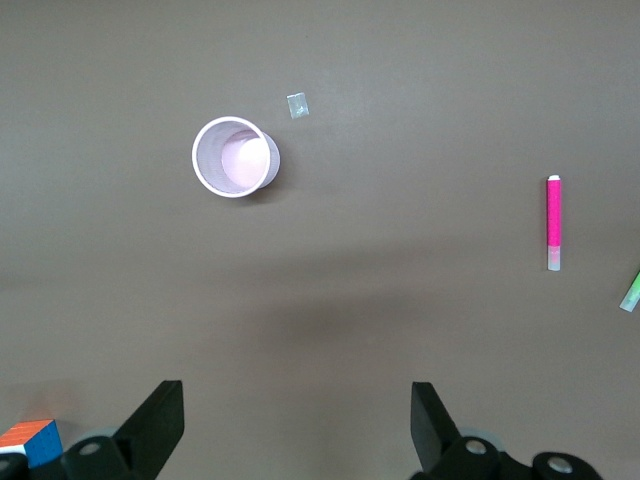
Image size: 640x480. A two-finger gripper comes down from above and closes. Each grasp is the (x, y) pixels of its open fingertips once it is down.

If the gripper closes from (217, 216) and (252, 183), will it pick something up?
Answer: No

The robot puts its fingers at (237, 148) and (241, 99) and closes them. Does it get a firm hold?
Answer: Yes

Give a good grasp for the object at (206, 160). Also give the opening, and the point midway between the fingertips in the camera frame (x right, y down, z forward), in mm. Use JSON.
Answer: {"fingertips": [[213, 202], [228, 171]], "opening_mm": 43, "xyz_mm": [-124, -69, 469]}

